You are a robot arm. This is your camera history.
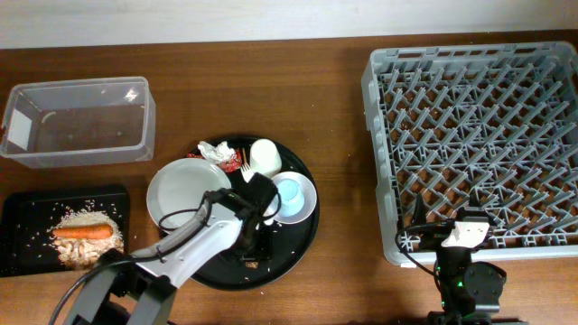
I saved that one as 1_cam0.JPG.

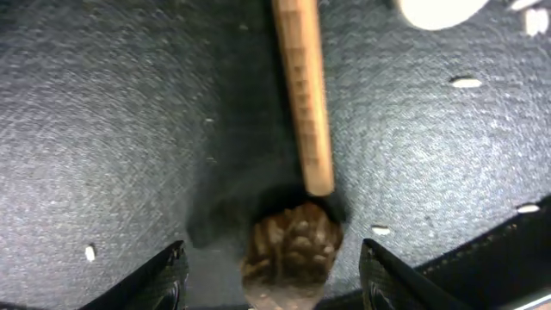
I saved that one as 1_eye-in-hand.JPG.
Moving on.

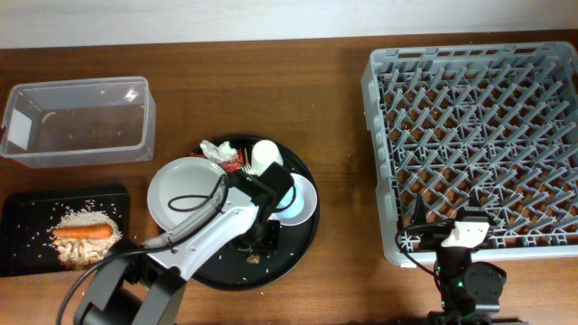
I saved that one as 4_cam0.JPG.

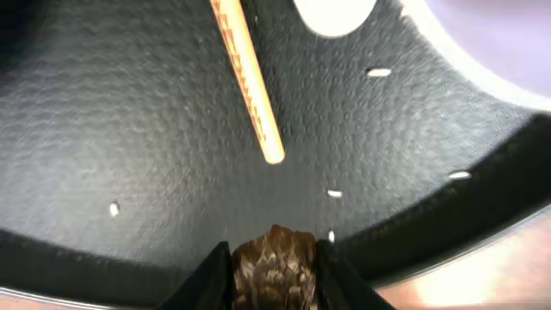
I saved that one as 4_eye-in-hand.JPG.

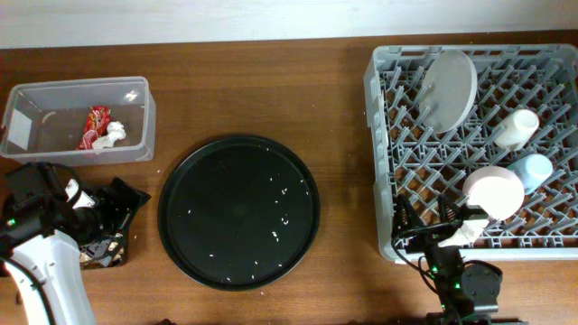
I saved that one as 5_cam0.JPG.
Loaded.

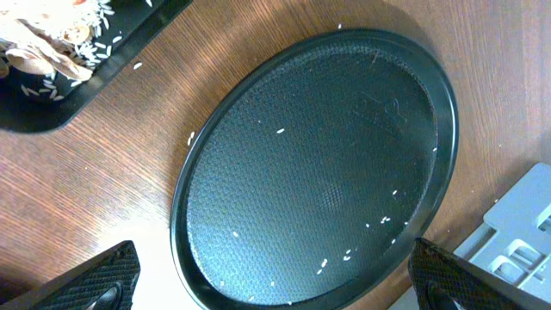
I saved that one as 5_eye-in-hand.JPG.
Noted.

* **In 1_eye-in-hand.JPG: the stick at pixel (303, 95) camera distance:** 6.7 centimeters
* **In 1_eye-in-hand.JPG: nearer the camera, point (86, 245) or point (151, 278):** Point (151, 278)
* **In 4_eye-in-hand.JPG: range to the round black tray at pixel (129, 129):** 10.8 centimeters
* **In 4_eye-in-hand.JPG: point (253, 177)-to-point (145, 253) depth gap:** 3.3 centimeters
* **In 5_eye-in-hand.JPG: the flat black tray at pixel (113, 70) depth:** 17.8 centimeters
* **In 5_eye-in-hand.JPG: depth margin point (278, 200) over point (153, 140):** 6.7 centimeters
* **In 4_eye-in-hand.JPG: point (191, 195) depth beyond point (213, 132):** 2.0 centimeters
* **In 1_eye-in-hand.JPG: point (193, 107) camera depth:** 7.3 centimeters
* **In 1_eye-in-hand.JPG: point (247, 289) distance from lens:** 8.9 centimeters
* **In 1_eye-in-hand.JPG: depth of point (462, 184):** 9.2 centimeters
